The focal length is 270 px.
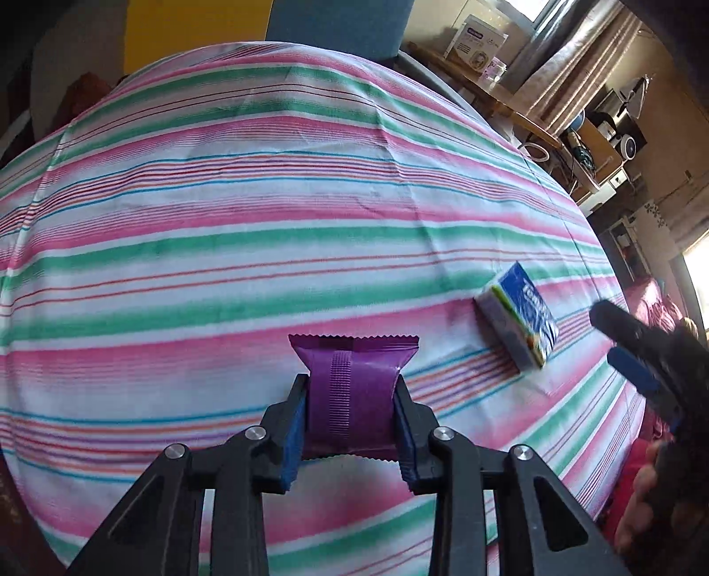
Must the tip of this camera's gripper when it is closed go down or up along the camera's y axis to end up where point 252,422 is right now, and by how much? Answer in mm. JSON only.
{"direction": "down", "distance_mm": 19}

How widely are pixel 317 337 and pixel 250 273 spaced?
62 mm

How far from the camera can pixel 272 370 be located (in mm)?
129

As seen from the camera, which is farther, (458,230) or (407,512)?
(458,230)

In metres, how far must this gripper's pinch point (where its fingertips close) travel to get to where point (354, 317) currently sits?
0.04

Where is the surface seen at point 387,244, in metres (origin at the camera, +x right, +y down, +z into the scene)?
(0.027, -0.044, 0.182)

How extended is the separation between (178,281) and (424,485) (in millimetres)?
147

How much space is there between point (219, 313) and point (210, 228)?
5.6 cm

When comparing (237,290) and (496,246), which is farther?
(496,246)

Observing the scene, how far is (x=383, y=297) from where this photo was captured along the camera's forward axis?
164mm

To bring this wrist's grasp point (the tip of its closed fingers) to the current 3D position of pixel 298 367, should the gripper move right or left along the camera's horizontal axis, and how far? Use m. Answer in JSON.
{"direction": "left", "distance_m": 0.025}

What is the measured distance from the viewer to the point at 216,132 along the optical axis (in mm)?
168

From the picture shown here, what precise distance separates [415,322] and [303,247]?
83 mm

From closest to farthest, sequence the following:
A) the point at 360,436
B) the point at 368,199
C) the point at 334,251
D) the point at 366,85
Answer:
the point at 360,436 < the point at 334,251 < the point at 368,199 < the point at 366,85

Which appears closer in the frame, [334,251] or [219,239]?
[219,239]

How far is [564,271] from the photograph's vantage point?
262 millimetres

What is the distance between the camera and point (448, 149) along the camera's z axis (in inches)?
10.57

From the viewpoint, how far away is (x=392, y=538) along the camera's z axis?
0.352 feet

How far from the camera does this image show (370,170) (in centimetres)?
20.7

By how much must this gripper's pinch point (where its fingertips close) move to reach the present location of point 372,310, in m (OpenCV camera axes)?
(0.015, -0.034, 0.028)

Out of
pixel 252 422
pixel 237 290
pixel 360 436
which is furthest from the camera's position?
pixel 237 290

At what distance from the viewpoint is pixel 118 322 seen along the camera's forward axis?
0.11 metres

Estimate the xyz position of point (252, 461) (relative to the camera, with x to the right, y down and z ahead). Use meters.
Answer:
(-0.027, 0.042, 0.064)

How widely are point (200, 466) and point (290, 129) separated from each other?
0.23 m

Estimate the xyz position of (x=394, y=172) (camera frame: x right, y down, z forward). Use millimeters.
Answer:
(40, -120, 215)

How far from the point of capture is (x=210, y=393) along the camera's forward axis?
0.11 meters

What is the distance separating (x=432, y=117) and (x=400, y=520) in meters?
0.39
